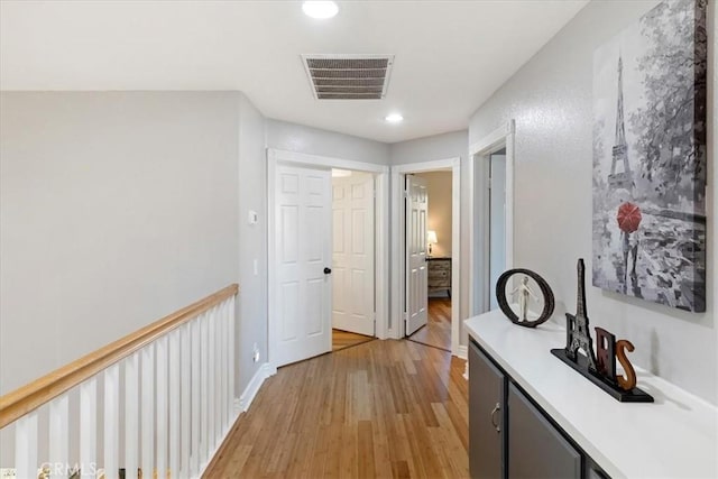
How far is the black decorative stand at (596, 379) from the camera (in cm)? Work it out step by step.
Opposite edges: (550, 352), (652, 402)
Actual span ≈ 34.7 cm
Apparent span = √((652 − 550)² + (402 − 352)²) = 114 px
Focal length ≈ 390 px
Depth = focal length × actual span ÷ apparent span = 390 × 34.7 ÷ 114 = 118.7 cm
